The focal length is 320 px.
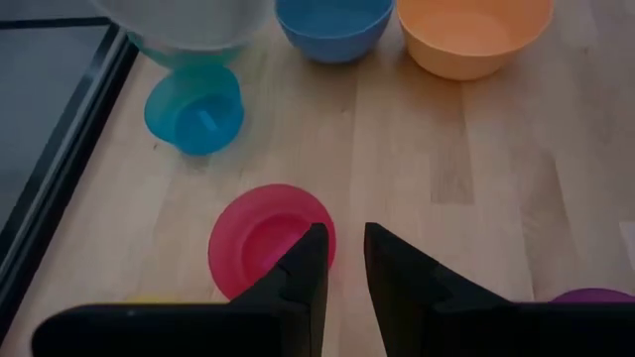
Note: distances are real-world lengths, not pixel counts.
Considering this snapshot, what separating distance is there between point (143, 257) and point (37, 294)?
11.9 centimetres

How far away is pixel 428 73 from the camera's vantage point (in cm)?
40.2

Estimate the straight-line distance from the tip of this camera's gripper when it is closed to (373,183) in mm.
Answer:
244

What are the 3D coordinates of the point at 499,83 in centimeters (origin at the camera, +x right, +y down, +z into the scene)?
(21.6, -11.8, 38.3)

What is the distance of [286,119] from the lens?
398mm

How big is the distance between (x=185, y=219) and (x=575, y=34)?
52.8 cm

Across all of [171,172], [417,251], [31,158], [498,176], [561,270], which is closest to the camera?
[417,251]

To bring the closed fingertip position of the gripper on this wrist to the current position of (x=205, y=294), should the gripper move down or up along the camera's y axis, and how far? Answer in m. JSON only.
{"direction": "down", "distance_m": 0.093}

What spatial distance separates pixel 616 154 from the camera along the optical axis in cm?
33.0

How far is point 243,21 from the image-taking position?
1.230 feet

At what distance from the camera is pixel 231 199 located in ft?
1.181

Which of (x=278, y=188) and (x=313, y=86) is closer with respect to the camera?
(x=278, y=188)

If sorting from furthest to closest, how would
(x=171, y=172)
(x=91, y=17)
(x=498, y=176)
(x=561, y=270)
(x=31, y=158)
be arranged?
(x=91, y=17)
(x=31, y=158)
(x=171, y=172)
(x=498, y=176)
(x=561, y=270)

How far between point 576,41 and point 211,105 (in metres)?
0.463

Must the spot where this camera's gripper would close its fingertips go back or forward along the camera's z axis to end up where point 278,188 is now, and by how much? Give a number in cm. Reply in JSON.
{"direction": "forward", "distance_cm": 21.6}

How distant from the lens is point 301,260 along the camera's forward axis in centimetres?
7.6

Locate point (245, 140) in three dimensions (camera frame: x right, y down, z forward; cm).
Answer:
(-9.0, -5.1, 39.1)

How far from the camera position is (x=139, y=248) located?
0.348m

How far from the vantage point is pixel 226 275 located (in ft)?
0.993

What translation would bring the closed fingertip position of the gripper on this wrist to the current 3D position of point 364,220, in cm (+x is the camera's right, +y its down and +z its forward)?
(3.6, 2.1, 22.3)

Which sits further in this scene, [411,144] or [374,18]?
[374,18]

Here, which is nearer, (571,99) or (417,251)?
(417,251)

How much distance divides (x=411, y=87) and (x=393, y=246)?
35.0cm

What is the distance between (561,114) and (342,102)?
0.247 m

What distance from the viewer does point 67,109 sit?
140.6 cm

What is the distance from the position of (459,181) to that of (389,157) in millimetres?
78

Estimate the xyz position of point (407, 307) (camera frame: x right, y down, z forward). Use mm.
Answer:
(19, 27, 69)
